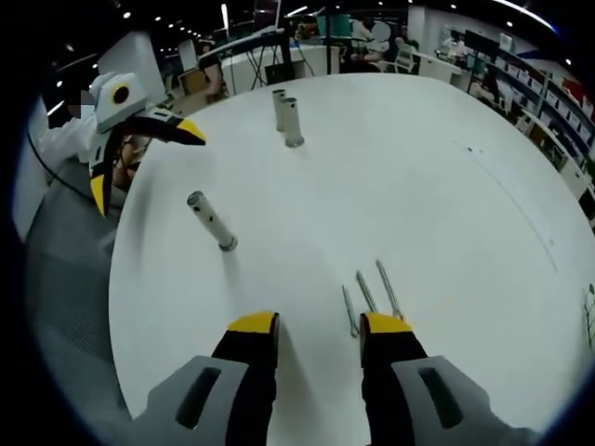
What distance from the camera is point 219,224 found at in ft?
0.469

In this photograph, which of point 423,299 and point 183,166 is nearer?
point 423,299

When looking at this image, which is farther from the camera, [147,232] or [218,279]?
[147,232]

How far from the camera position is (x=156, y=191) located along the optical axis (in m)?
0.230

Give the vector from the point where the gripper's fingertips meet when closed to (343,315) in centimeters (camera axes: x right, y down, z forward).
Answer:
(2.0, 0.0, 0.4)

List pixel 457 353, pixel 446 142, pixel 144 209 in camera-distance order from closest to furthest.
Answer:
pixel 457 353 → pixel 144 209 → pixel 446 142

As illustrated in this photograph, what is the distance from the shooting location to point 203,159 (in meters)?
0.257

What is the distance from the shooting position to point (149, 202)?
8.69 inches

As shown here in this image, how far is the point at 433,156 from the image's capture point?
22.2 centimetres

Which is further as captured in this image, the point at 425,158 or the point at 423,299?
the point at 425,158

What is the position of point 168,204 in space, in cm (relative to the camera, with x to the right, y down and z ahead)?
(-18.4, -3.0, 21.0)

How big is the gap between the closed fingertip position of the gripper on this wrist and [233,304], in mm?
64

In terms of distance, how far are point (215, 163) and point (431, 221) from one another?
275mm

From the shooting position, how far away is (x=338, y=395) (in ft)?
0.316

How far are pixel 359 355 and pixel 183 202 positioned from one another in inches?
9.60

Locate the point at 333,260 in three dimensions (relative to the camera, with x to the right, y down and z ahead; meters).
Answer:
(0.019, 0.026, 0.154)

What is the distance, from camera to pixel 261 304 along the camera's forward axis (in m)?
0.138

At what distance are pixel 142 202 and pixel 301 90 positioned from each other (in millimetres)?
413

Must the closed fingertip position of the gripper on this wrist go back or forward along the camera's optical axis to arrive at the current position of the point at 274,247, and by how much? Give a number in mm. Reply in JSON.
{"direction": "forward", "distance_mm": 39}

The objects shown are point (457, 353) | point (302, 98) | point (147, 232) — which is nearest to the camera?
point (457, 353)

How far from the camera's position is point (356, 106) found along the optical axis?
0.317 meters

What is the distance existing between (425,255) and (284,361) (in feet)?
0.456

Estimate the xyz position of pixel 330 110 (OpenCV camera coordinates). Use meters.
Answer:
(0.037, -0.212, 0.310)

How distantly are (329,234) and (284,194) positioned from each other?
0.215ft

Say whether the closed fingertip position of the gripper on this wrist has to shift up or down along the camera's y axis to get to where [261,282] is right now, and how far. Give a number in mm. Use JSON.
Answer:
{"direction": "up", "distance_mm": 20}

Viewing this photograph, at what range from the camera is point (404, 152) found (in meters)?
0.227

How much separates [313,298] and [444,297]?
106 millimetres
